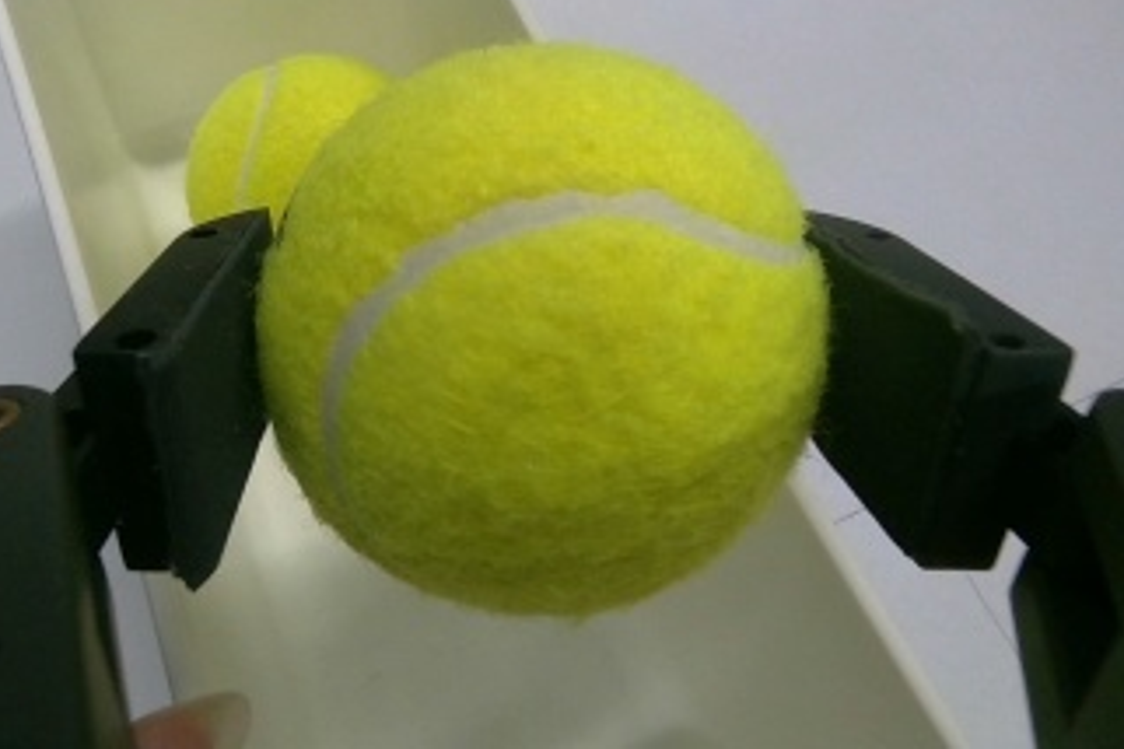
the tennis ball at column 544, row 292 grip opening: 6.7 centimetres.
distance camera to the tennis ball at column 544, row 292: 7.4 centimetres.
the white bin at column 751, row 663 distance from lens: 14.7 centimetres.
